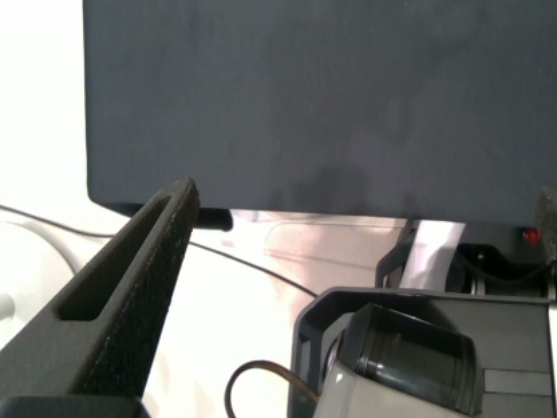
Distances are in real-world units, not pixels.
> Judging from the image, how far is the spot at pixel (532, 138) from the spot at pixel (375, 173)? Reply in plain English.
I'd say 5.0 inches.
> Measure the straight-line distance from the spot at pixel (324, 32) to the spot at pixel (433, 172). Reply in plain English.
~5.5 inches
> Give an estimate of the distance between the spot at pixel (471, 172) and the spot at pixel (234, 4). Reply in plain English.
Roughly 9.0 inches in a straight line.
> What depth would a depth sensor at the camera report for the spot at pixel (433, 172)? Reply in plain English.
About 13.3 inches.
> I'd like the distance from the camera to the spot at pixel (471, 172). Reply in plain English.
I'd estimate 13.1 inches.
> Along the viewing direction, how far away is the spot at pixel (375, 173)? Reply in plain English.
About 13.5 inches from the camera.
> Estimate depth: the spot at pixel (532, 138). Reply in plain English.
Roughly 12.7 inches.
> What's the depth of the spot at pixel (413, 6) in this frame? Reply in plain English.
Estimated at 12.8 inches.
